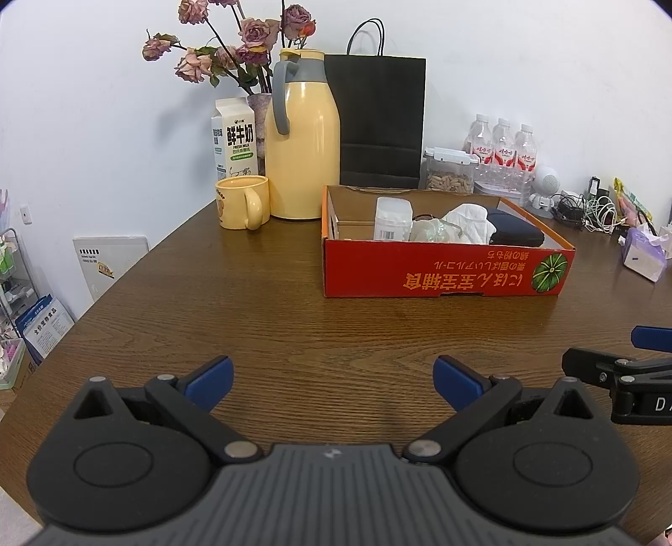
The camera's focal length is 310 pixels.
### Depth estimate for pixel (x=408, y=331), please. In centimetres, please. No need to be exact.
Roughly 30 cm.

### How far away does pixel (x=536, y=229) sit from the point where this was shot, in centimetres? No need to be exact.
The depth is 34 cm.

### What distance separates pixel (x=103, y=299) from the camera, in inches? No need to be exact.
It's about 13 in away.

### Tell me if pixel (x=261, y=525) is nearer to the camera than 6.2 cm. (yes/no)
yes

